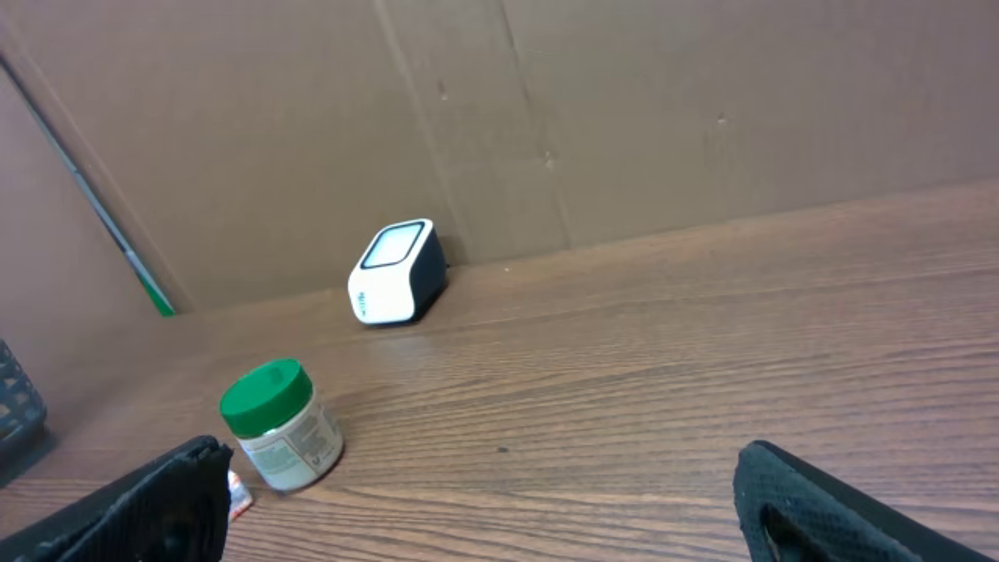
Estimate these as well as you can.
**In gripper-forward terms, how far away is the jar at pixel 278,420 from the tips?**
About 0.220 m.

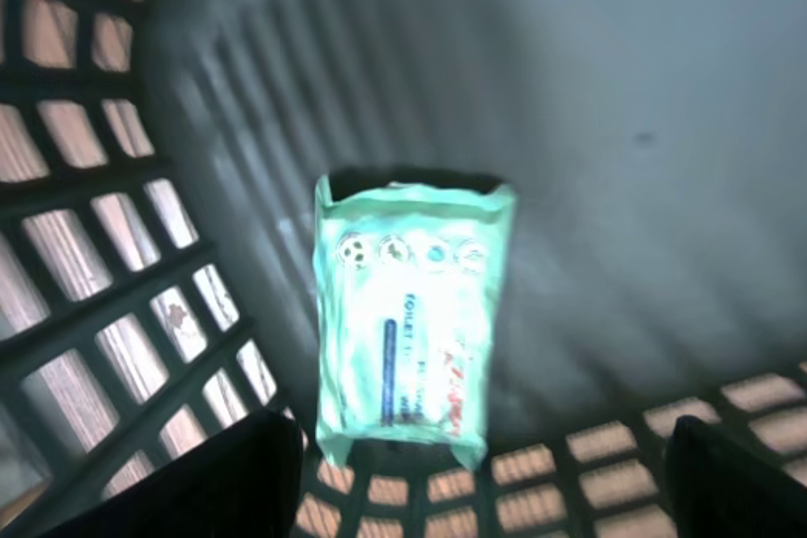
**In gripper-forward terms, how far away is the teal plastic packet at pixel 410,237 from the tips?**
About 0.113 m.

